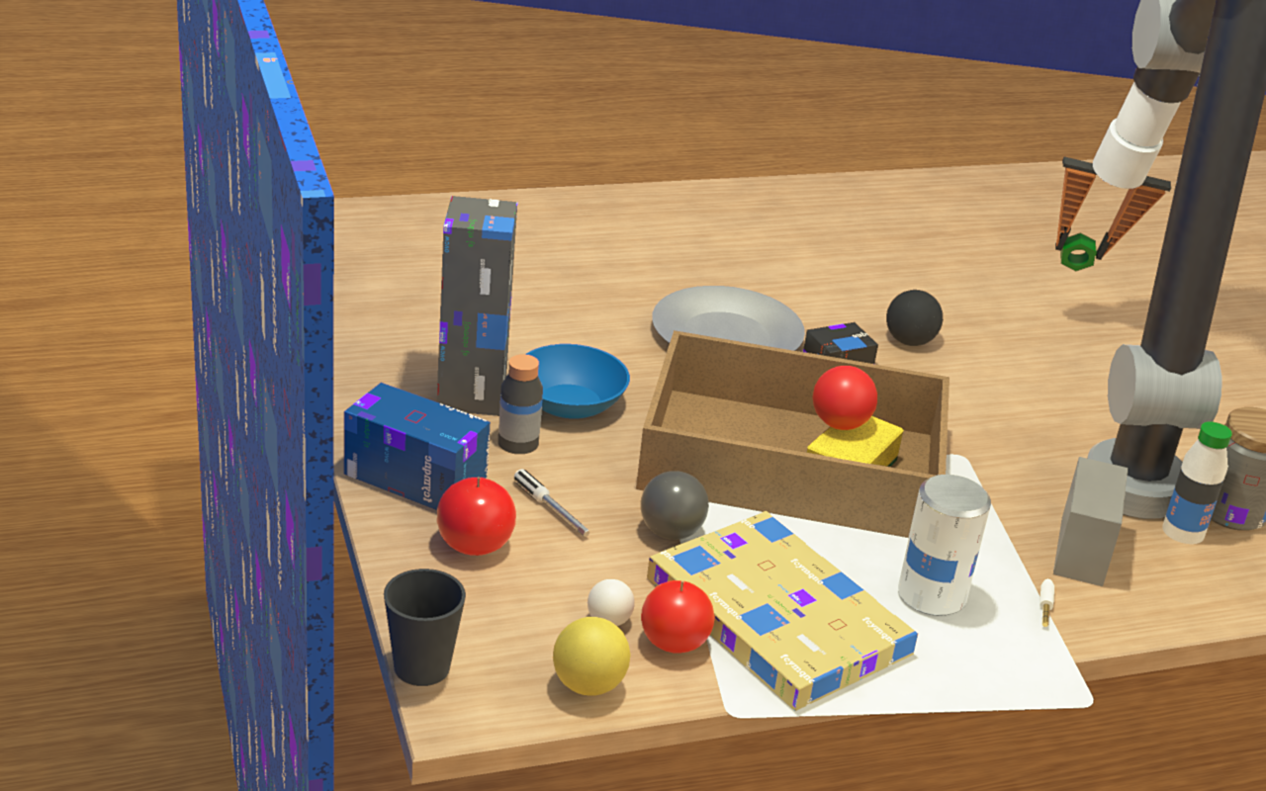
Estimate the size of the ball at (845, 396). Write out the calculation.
True size ≈ 6.5 cm
Edge pixels: (845, 366), (845, 429)
Size in pixels = 429 − 366 = 63 px
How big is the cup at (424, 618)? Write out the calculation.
True size ≈ 9.9 cm
Edge pixels: (424, 569), (424, 685)
Size in pixels = 685 − 569 = 116 px
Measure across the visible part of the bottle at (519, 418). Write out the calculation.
True size ≈ 10.6 cm
Edge pixels: (517, 454), (524, 355)
Size in pixels = √((524 − 517)² + (454 − 355)²) = 99 px
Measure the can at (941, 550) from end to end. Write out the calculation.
True size ≈ 13.5 cm
Edge pixels: (926, 613), (960, 475)
Size in pixels = √((960 − 926)² + (613 − 475)²) = 142 px
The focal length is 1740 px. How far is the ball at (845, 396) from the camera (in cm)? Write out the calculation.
Depth = focal length × true size / size in pixels = 1740 × 6.5 / 63 = 179.5 cm
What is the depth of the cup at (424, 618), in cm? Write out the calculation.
Depth = focal length × true size / size in pixels = 1740 × 9.9 / 116 = 148.5 cm
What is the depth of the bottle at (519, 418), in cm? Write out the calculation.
Depth = focal length × true size / size in pixels = 1740 × 10.6 / 99 = 186.3 cm
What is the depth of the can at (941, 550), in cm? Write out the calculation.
Depth = focal length × true size / size in pixels = 1740 × 13.5 / 142 = 165.4 cm
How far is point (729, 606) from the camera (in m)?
1.578
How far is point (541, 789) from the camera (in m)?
2.270
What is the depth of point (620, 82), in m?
4.311
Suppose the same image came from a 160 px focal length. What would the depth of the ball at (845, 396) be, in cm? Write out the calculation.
Depth = focal length × true size / size in pixels = 160 × 6.5 / 63 = 16.5 cm
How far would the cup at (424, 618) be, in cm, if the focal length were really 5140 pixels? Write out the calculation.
Depth = focal length × true size / size in pixels = 5140 × 9.9 / 116 = 438.7 cm
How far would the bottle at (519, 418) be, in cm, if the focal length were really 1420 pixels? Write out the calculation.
Depth = focal length × true size / size in pixels = 1420 × 10.6 / 99 = 152.0 cm
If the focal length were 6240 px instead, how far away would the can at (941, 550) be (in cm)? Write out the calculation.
Depth = focal length × true size / size in pixels = 6240 × 13.5 / 142 = 593.2 cm
